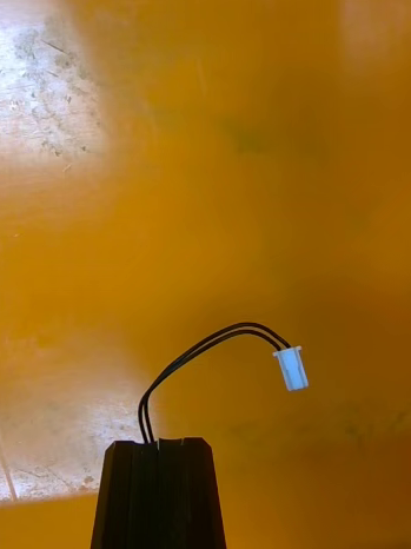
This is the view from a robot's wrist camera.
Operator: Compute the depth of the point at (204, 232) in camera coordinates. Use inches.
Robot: approx. 5.6 inches
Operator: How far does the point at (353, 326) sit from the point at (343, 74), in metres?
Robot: approx. 0.081 metres
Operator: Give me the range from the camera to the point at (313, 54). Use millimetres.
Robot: approx. 129 millimetres
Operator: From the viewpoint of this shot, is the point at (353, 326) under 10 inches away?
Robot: yep
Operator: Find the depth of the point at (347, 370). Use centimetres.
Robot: approx. 16.7 centimetres
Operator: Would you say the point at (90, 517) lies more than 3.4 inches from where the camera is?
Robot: yep
